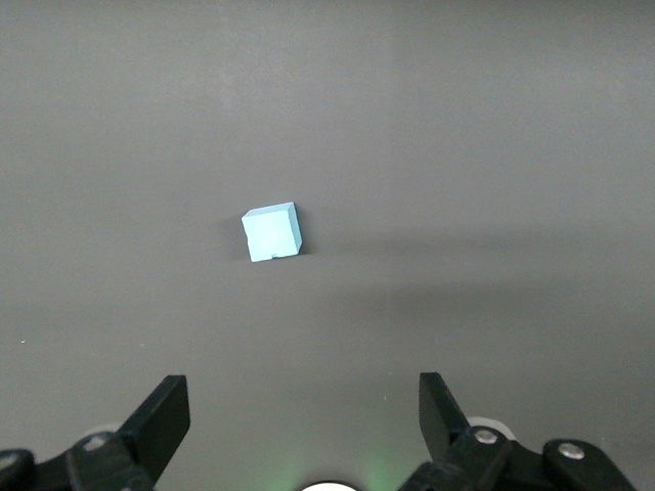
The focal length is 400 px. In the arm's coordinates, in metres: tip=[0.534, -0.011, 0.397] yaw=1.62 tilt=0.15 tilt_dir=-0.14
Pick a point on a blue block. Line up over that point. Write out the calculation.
Blue block: pixel (271, 227)
Going straight down, the gripper lands at: (331, 225)
Error right in the image ≈ -0.075 m
Error up in the image ≈ 0.008 m
Image right, in the arm's axes = (cos(yaw), sin(yaw)) = (cos(1.62), sin(1.62)) = (-0.049, 0.999)
Image up, in the arm's axes = (-sin(yaw), cos(yaw)) = (-0.999, -0.049)
Move = error right × image right + error up × image up = -0.075 × (-0.049, 0.999) + 0.008 × (-0.999, -0.049) = (-0.004, -0.075) m
New position = tip + move = (0.534, -0.011) + (-0.004, -0.075) = (0.530, -0.086) m
Length of the move = √((-0.004)² + (-0.075)²) = 0.075 m
Already lined up (within 0.02 m)? 0.075 ≥ 0.02, so no
